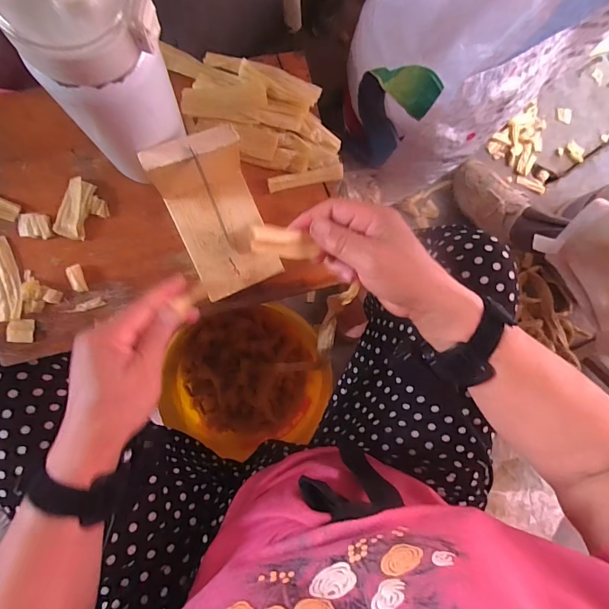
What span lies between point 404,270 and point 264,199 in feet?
0.572

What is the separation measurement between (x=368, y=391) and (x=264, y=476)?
0.501 ft

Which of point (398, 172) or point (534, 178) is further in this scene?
point (534, 178)

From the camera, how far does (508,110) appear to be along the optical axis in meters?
0.625

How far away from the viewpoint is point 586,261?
0.563m

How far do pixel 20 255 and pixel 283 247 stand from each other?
0.816 feet

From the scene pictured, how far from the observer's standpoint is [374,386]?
0.442 meters

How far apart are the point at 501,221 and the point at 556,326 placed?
27.9cm

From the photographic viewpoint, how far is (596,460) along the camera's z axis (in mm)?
283

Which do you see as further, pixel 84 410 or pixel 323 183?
pixel 323 183

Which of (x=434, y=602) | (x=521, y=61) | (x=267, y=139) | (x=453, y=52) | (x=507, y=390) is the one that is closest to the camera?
(x=434, y=602)

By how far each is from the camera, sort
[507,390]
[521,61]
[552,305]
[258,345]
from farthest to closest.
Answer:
[552,305], [258,345], [521,61], [507,390]

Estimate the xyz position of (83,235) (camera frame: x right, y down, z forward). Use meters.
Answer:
(-0.205, -0.064, 0.354)

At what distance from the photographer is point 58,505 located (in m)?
0.253

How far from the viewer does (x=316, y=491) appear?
324mm

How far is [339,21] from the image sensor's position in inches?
33.45

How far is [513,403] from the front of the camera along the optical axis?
0.306 m

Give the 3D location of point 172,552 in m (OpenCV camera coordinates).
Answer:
(-0.125, 0.234, 0.361)

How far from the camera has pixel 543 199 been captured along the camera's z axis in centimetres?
94.0

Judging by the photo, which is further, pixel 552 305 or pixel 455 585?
pixel 552 305

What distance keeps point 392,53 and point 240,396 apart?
552 mm

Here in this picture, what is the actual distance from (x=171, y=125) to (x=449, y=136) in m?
0.483

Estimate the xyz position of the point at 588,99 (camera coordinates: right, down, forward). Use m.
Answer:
(0.719, -0.520, 0.966)
